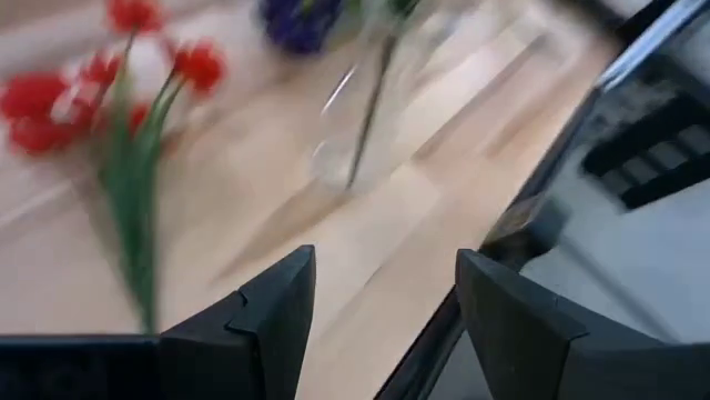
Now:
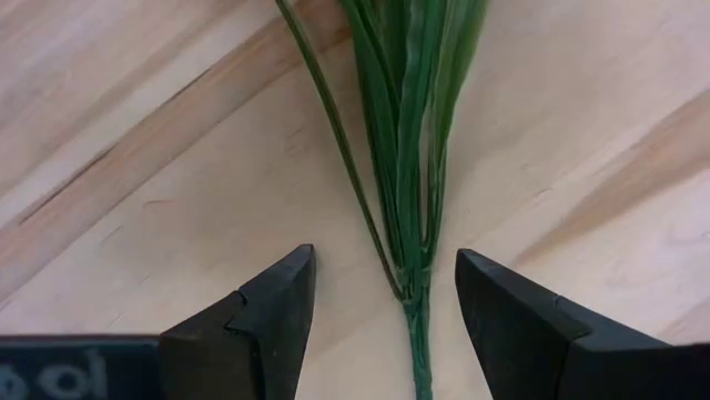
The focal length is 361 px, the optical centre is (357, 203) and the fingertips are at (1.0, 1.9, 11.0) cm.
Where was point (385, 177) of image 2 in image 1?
[129, 240]
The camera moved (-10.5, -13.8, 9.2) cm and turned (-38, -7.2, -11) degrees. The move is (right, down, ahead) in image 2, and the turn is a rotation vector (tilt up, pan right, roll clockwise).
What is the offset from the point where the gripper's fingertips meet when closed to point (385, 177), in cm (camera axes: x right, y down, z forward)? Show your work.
Match in image 1: (129, 240)
Lens distortion: small
With the camera's turn undone = (129, 240) rotated by (38, 7.2, 11) degrees = (171, -66)
Parallax in y = -66 − 177 = -243 px
Pixels from centre = -66 − 203 = -269 px
Depth = (focal length × move down − pixels from centre × move ahead) ÷ parallax = (361 × (-13.8) − (-269) × 9.2) ÷ (-243) = (-4981.8 − (-2474.8)) ÷ (-243) = -2507 ÷ (-243) = 10.3 cm
Right of the camera = (x − centre x) × depth ÷ focal length = (385 − 357) × 10.3 ÷ 361 = 0.8 cm
Down from the camera = (y − centre y) × depth ÷ focal length = (177 − 203) × 10.3 ÷ 361 = -0.7 cm
Offset = (right, down, depth) − fingertips = (0.8, -0.7, 10.3) − (1.0, 1.9, 11.0) = (-0.2, -2.6, -0.7) cm
Between the fingers? no
